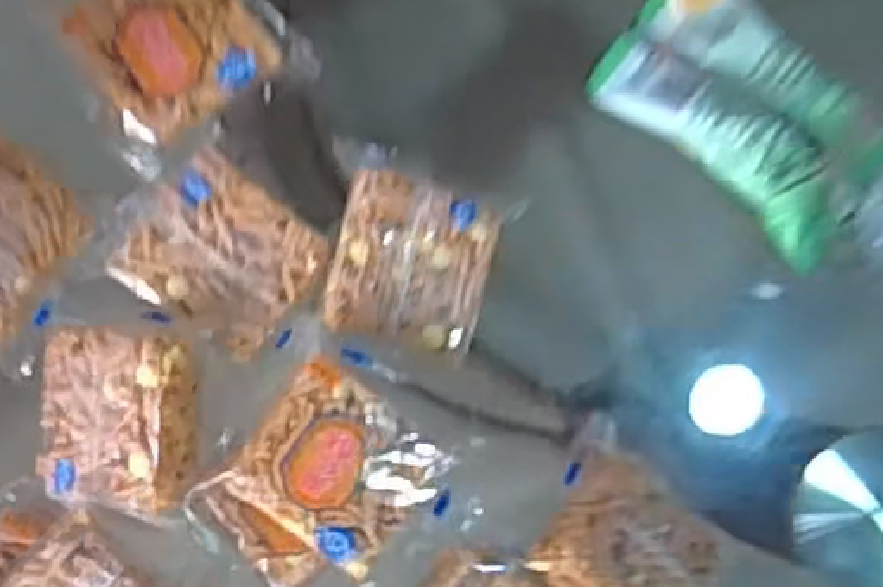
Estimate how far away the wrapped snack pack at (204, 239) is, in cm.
51.2
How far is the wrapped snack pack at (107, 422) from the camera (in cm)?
50.0
